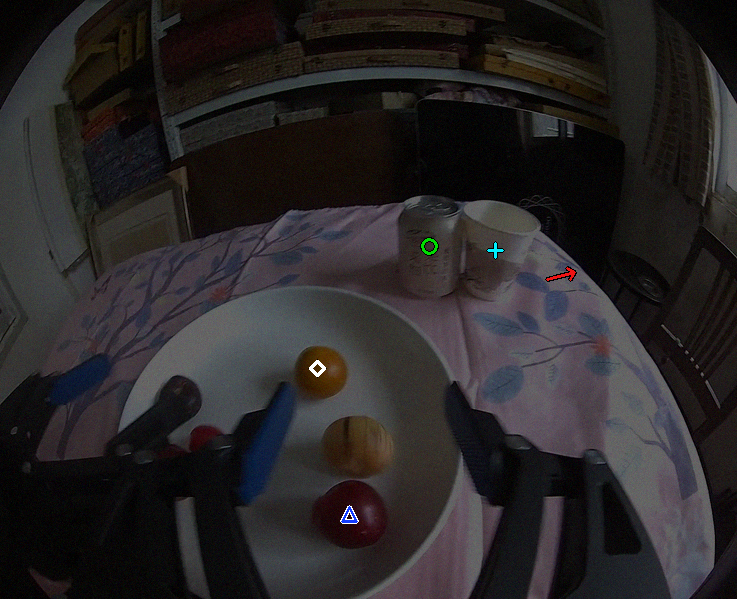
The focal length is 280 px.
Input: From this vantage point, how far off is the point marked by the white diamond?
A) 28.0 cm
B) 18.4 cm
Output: B
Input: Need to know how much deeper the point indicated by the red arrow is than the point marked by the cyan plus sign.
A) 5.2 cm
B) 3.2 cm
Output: A
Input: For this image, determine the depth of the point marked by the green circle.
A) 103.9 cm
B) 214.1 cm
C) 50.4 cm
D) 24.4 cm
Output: D
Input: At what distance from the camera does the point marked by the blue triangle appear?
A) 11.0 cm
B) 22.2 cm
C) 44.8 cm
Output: A
